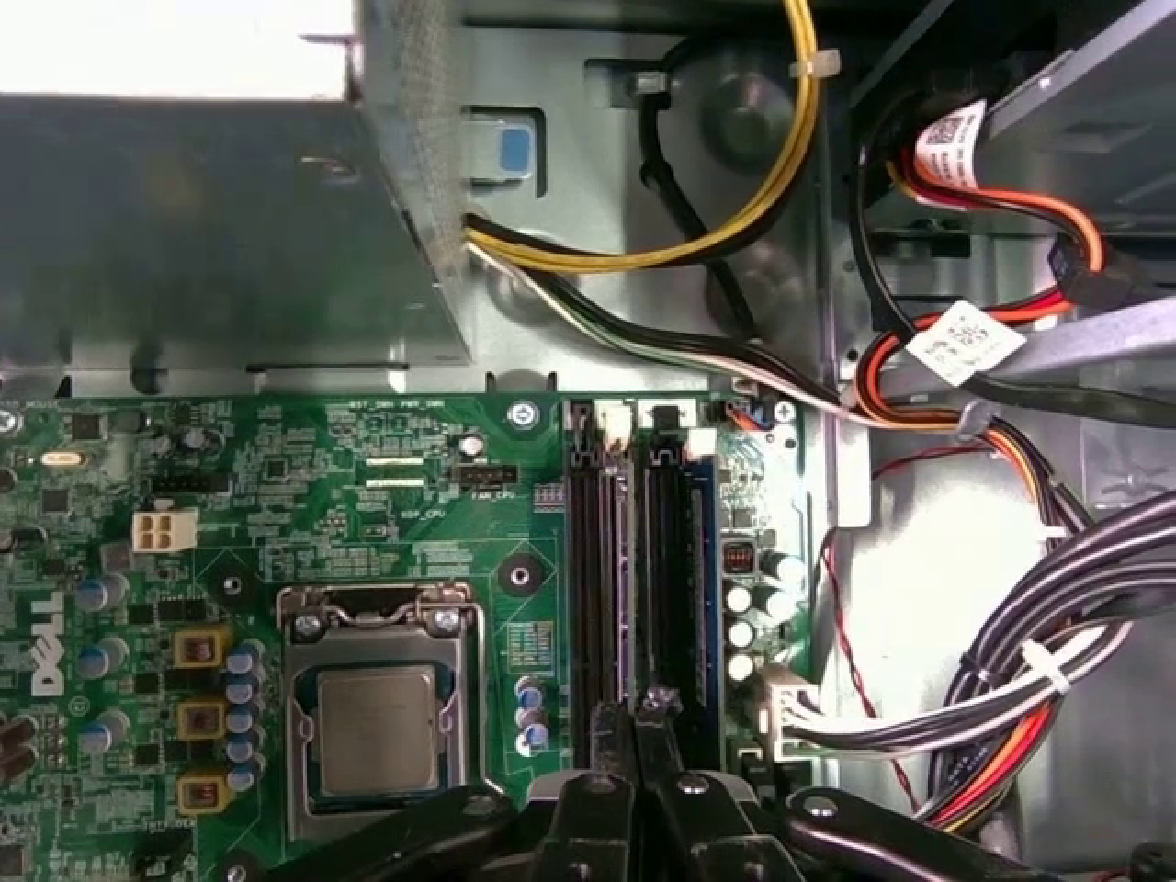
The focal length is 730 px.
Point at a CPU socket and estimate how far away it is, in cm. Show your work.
Pixel: (377, 726)
Opposite edges: (288, 715), (484, 706)
Size in the image = √((484 - 288)² + (715 - 706)²) = 196 px
Real size ≈ 5.0 cm
Depth = focal length × real size / size in the image = 730 × 5.0 / 196 = 18.6 cm
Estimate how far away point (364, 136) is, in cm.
6.2
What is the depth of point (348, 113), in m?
0.06
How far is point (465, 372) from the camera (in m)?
0.20
